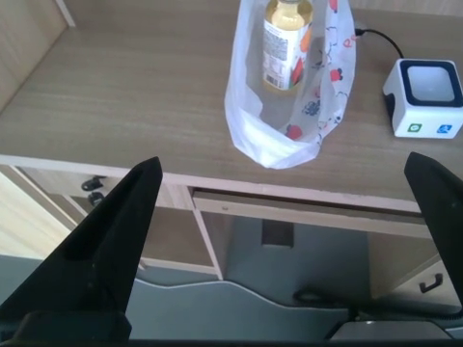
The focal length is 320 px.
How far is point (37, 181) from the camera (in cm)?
57.5
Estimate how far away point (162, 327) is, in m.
1.014
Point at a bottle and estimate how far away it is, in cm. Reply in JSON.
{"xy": [287, 27], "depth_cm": 44.6}
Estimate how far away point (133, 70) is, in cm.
58.2
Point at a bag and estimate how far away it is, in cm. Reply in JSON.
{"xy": [275, 134], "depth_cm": 38.9}
